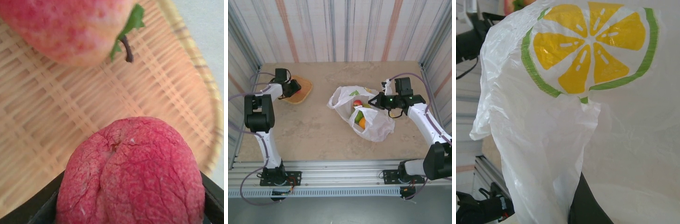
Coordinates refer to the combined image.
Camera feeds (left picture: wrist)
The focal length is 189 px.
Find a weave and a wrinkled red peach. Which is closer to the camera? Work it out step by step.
Weave: at (33, 118), depth ≈ 10.5 cm
Wrinkled red peach: at (130, 171), depth ≈ 6.6 cm
Compare the depths: 6.6 < 10.5
Closer to the camera: wrinkled red peach
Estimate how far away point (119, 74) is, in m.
0.129
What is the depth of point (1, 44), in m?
0.096
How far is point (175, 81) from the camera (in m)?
0.145
